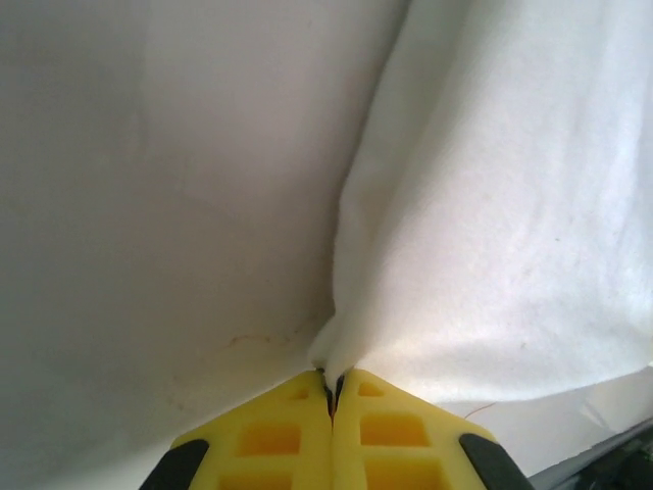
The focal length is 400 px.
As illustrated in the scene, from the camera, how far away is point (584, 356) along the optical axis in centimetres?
20.0

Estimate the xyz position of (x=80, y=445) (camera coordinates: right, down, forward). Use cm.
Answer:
(-4.7, 3.8, 7.5)

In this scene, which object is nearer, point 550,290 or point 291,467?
point 291,467

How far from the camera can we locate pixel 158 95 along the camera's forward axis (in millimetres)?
61

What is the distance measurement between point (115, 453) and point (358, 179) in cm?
7.6

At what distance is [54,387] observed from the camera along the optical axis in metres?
0.07

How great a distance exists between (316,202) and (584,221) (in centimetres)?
12.0

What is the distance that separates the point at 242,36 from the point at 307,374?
0.07 meters

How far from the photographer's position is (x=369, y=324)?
10.2 cm

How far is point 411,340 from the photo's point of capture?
11.9 centimetres

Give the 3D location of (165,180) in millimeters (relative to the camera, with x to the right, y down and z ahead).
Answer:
(-27, -11, 66)

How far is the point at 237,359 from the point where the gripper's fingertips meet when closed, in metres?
0.02

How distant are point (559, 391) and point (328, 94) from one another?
0.646ft

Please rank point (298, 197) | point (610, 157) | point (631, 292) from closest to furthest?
point (298, 197) < point (610, 157) < point (631, 292)

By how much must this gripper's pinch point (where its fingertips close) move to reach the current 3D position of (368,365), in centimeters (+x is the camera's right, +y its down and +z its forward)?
(1.0, -0.1, 1.8)

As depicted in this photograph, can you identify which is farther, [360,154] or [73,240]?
[360,154]

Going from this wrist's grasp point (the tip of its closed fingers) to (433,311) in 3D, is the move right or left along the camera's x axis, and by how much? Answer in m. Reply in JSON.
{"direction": "right", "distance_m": 0.030}

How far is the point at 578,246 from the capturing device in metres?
0.15

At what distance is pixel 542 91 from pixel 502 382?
0.11 meters

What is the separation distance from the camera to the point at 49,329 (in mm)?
65

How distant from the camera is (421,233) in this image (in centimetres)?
10.3

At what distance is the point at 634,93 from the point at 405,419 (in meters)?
0.14

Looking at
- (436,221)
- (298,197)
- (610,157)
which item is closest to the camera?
(298,197)

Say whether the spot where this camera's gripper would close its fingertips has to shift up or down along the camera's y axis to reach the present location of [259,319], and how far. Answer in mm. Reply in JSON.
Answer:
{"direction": "up", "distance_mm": 18}

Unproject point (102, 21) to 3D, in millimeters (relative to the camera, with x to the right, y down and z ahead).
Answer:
(-30, -30, 54)

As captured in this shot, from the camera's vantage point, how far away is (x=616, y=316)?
0.20 meters

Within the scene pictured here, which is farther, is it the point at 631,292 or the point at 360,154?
the point at 631,292
